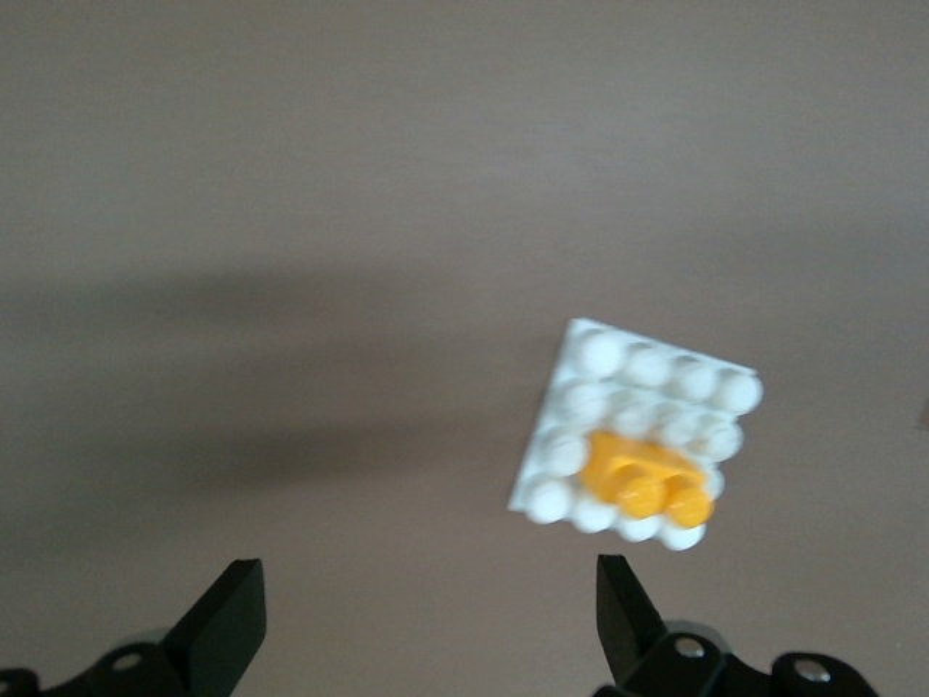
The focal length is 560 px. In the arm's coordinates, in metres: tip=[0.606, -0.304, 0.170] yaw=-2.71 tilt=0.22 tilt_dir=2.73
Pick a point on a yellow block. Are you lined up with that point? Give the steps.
Yellow block: at (649, 482)
Where the gripper would land: (406, 386)
Gap right in the picture ~ 0.135 m
Gap up in the picture ~ -0.052 m
Picture right, in the arm's axes = (cos(yaw), sin(yaw)) = (cos(-2.71), sin(-2.71)) = (-0.908, -0.418)
Picture up, in the arm's axes = (-sin(yaw), cos(yaw)) = (0.418, -0.908)
Move = gap right * picture right + gap up * picture up = 0.135 * (-0.908, -0.418) + (-0.052) * (0.418, -0.908) = (-0.144, -0.009) m
Goal = tip + move = (0.606, -0.304) + (-0.144, -0.009) = (0.462, -0.313) m
Length of the move = sqrt((-0.144)**2 + (-0.009)**2) = 0.144 m
Lined up (within 0.02 m)? 0.144 >= 0.02, so no
